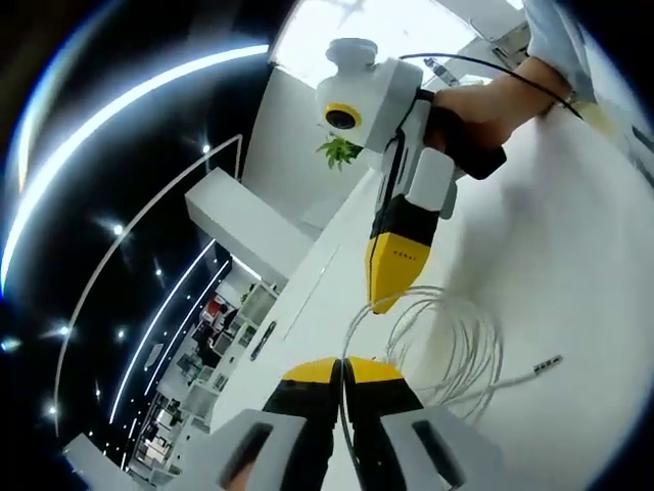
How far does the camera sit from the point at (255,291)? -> around 2.07 metres
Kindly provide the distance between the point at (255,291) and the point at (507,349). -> around 2.20 metres
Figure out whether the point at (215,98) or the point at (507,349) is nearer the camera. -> the point at (507,349)
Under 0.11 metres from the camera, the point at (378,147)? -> no
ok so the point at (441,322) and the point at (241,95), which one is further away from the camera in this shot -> the point at (241,95)
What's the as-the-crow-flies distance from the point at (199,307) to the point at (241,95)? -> around 4.50 metres
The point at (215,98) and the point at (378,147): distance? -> around 2.80 metres
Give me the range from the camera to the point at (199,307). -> around 4.31 metres
